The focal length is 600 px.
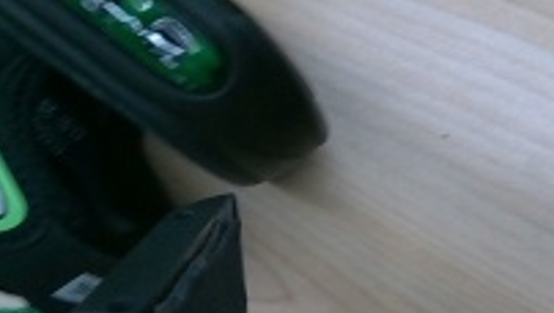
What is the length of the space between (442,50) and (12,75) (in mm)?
118

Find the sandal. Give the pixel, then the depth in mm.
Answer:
[20,64], 134 mm

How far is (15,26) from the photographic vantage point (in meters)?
0.130

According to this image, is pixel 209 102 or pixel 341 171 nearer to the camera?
pixel 209 102

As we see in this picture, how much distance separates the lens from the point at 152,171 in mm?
187

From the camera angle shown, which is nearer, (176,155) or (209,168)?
(209,168)

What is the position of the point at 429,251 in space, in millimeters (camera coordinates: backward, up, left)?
(-168, -27, -44)

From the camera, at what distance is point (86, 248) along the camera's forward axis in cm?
13.7

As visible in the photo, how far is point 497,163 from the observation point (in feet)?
0.564

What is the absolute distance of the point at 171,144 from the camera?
0.421ft

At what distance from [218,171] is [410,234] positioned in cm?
6.4

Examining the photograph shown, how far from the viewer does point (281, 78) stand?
4.98 inches

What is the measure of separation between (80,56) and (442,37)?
110mm

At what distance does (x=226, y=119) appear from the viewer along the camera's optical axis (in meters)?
0.126

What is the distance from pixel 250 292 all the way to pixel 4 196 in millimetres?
69

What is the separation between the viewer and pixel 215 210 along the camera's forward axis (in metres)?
0.094

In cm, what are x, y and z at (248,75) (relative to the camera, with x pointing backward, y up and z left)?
(-12.3, 1.6, 0.5)

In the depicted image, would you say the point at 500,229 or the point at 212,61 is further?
the point at 500,229
